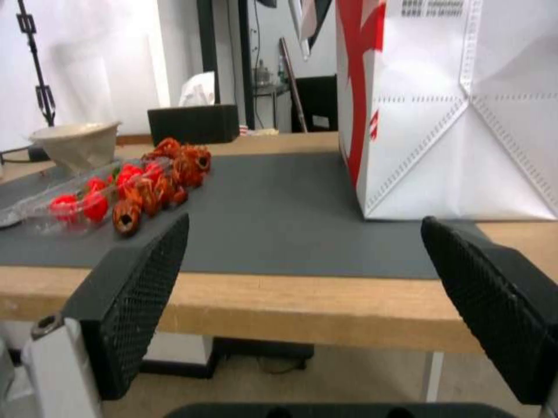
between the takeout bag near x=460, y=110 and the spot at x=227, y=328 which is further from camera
The takeout bag near x=460, y=110

